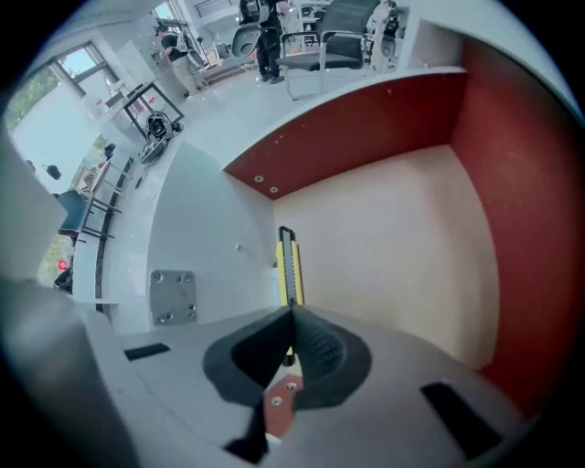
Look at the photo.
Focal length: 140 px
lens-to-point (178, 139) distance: 112 centimetres
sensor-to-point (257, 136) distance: 90 centimetres
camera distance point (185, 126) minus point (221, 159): 33 centimetres
